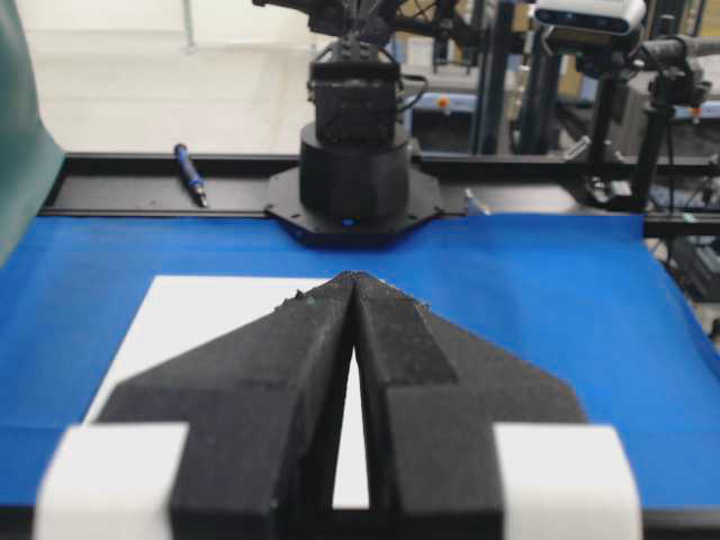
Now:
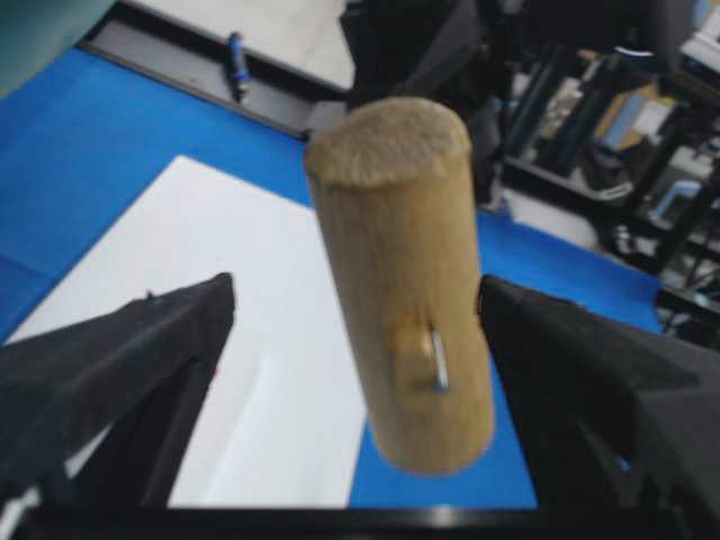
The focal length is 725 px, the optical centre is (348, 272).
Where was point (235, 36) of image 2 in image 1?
[180, 147]
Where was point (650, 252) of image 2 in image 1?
[628, 191]
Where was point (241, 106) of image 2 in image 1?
[203, 209]
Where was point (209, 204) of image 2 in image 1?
[195, 309]
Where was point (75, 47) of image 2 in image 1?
[39, 216]
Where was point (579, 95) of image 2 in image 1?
[527, 68]
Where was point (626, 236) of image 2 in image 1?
[600, 185]
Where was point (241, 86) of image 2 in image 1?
[197, 190]
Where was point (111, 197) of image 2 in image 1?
[106, 337]
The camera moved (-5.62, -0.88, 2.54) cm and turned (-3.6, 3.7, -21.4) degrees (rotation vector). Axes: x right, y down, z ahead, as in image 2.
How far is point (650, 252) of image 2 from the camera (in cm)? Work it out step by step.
In image 1: (628, 191)
Lens distortion: small
With the camera's turn undone = (628, 191) rotated by (3.6, -3.7, 21.4) degrees = (596, 246)
Disparity in x = 596 - 650 = -54 px
Pixels from centre = 596 - 348 = 248 px
Depth = (focal length × move right - pixels from centre × move ahead) / disparity = (725 × (-5.62) - 248 × 2.54) / (-54) = (-4074.5 - 629.92) / (-54) = -4704.42 / (-54) = 87.1 cm
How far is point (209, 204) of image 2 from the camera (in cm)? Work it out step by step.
In image 1: (195, 309)
Lens distortion: small
With the camera's turn undone = (195, 309) rotated by (3.6, -3.7, 21.4) degrees = (152, 197)
Disparity in x = 152 - 209 = -57 px
Pixels from centre = 152 - 348 = -196 px
Depth = (focal length × move right - pixels from centre × move ahead) / disparity = (725 × (-5.62) - (-196) × 2.54) / (-57) = (-4074.5 - (-497.84)) / (-57) = -3576.66 / (-57) = 62.7 cm
